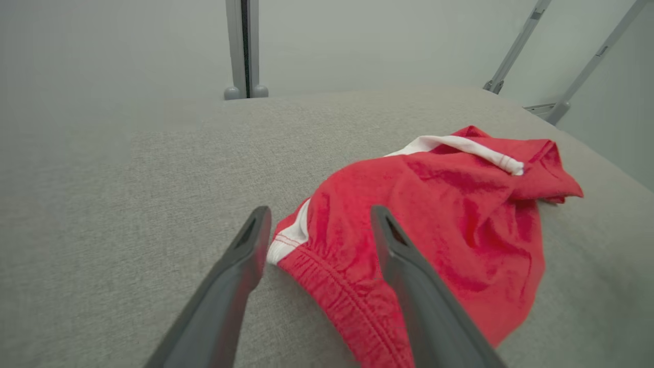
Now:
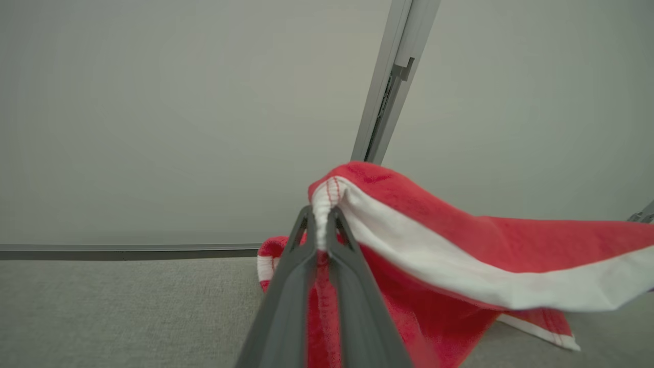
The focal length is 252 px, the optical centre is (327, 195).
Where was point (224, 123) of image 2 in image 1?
[128, 47]
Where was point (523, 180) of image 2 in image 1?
[404, 69]
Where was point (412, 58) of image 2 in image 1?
out of view
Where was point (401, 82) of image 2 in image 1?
out of view
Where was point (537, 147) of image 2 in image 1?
[405, 37]
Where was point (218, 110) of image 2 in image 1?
[119, 35]
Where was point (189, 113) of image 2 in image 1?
[95, 42]
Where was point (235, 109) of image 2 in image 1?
[134, 32]
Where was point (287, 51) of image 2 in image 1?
out of view
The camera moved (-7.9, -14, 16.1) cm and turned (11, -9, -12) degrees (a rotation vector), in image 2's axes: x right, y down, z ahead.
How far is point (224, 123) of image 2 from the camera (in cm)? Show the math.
In image 1: (128, 47)
Lens distortion: too large to triangulate
Estimated depth ≈ 42.0 cm
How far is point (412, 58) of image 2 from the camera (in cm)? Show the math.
In image 1: out of view, so can't triangulate
Estimated depth ≈ 40.7 cm
